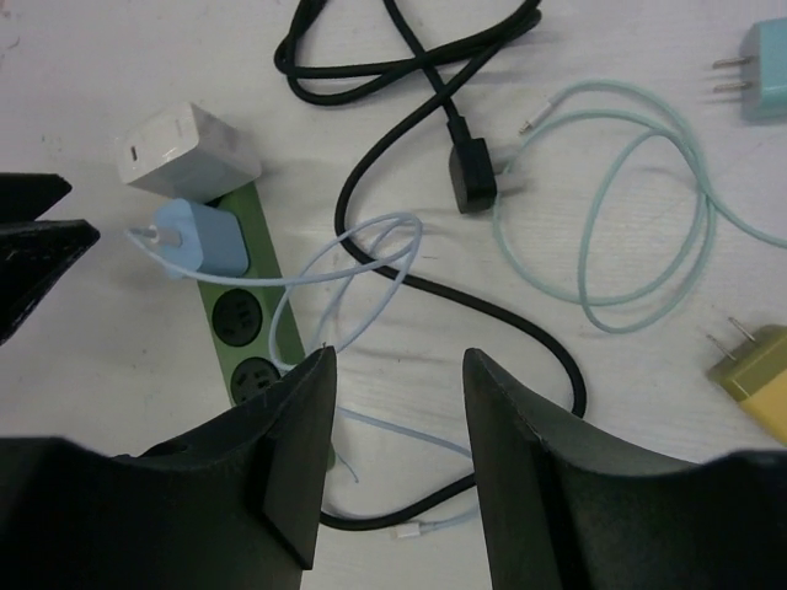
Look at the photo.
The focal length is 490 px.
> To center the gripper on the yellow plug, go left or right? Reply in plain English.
To bring the tool in line with the yellow plug, nudge it right.
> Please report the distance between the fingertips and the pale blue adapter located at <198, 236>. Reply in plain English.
Measured from the fingertips, the pale blue adapter located at <198, 236> is 6.4 in away.
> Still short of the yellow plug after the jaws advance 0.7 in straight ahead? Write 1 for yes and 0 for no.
1
